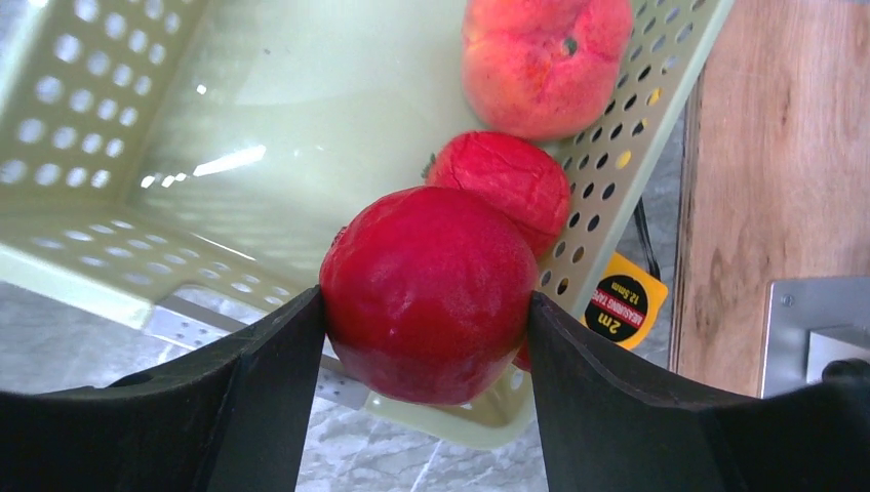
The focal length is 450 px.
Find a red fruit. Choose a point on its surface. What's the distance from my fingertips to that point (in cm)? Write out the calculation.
Where the fingertips would meet: at (425, 300), depth ≈ 14.9 cm
Red fruit: at (430, 269), depth ≈ 12.5 cm
Forward = object depth − fingertip depth = 12.5 − 14.9 = -2.4 cm
Right of the fingertips ≈ 0.2 cm
Down from the fingertips ≈ -1.2 cm
Distance = √(forward² + right² + down²) = √((-2.4)² + 0.2² + (-1.2)²) = 2.7 cm
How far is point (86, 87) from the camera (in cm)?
15.9
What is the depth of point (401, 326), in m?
0.124
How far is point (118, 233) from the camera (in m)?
0.184
